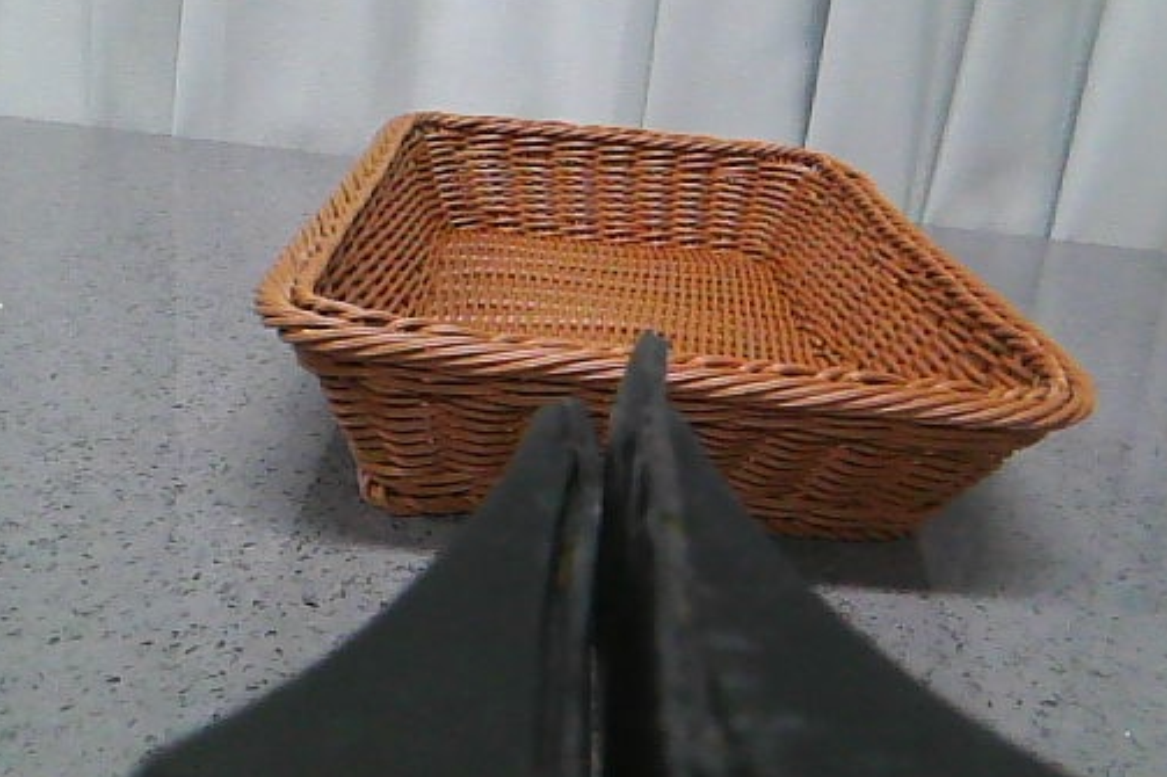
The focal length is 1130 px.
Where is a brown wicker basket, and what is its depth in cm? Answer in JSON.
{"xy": [481, 277], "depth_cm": 53.4}
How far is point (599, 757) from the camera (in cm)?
8.8
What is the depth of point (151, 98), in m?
0.772
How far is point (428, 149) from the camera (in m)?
0.594
